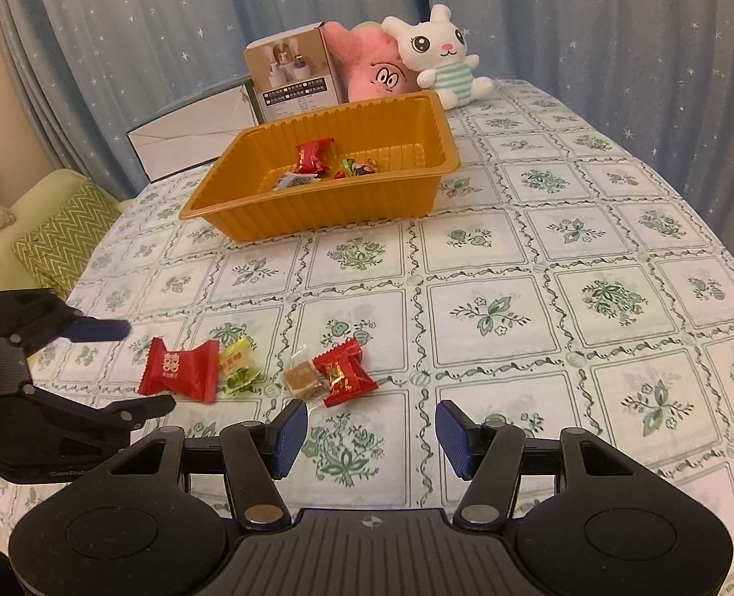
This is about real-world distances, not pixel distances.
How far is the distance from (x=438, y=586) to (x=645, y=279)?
290 mm

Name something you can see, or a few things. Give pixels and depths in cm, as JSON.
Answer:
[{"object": "small red candy", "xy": [343, 373], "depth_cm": 21.7}, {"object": "cardboard box", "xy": [289, 72], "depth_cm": 51.5}, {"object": "green cushion", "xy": [61, 235], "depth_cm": 90.4}, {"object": "white rabbit plush", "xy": [442, 53], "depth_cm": 46.6}, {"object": "orange tray", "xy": [323, 210], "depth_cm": 33.4}, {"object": "pink plush", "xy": [372, 72], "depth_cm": 52.0}]

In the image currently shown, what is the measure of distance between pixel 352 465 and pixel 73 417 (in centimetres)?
15.8

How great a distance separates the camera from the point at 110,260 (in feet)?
1.464

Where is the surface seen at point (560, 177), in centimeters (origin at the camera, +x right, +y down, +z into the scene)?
(20.8, -13.3, 34.5)

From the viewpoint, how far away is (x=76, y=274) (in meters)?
0.940

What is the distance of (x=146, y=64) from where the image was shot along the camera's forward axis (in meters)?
0.808

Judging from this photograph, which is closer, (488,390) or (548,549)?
(548,549)

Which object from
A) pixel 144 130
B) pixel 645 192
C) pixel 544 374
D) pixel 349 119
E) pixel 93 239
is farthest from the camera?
pixel 93 239

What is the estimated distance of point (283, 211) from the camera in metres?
0.335

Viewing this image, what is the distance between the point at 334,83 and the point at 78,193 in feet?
3.554

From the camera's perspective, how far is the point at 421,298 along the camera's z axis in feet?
0.882

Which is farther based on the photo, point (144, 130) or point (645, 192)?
point (144, 130)

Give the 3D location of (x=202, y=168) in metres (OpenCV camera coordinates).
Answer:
(-0.296, -0.238, 0.593)

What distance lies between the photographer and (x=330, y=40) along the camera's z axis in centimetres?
48.9

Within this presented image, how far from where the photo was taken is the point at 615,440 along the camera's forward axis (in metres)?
0.161

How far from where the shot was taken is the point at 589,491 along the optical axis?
2.15 inches

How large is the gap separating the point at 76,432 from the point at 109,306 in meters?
0.286
